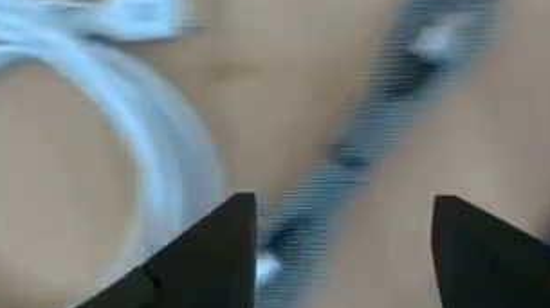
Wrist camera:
What's the camera depth reading for the spot at pixel x=224, y=191, in inches?
=> 9.1
What's the camera depth reading for the spot at pixel x=80, y=108, in inches?
=> 9.1
What's the camera depth reading for the spot at pixel x=53, y=173, in inches?
=> 9.4
What's the camera depth reading for the white coil located at x=29, y=141, in inches?
=> 9.3
What's the camera depth reading for the spot at pixel x=253, y=179, in inches?
=> 9.0
What's the camera depth reading for the spot at pixel x=255, y=130, in inches?
=> 8.9
Estimate depth: the spot at pixel x=372, y=190. Answer in inches.
=> 8.8
How far back from the lens is the spot at pixel x=545, y=294, in inches?
=> 2.7
